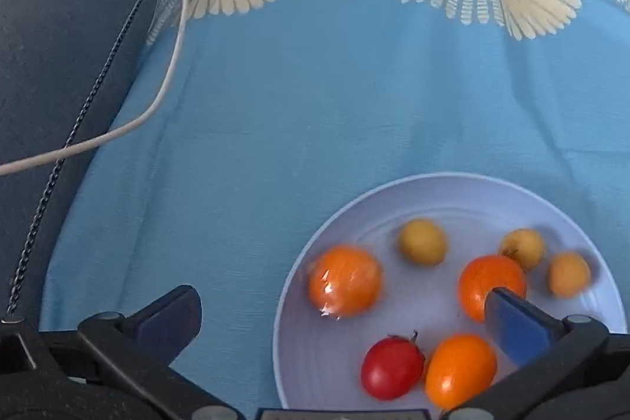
If the yellow fruit at (x=569, y=273) and the plastic-wrapped orange at (x=345, y=280) swapped places, on which side of the yellow fruit at (x=569, y=273) would the plastic-wrapped orange at (x=345, y=280) then be in the image, right or left?
=> right
To push the pale blue plate at (x=475, y=192) aside, should the gripper travel along the left or right part of the frame?
=> right
If only the right half of the picture were blacked out, would the pale blue plate at (x=475, y=192) be mostly blacked out too?
=> yes
After the yellow fruit at (x=569, y=273) and the plastic-wrapped orange at (x=345, y=280) trade places, the yellow fruit at (x=569, y=273) ends up on which side of where it started in the image, left or right?
=> left
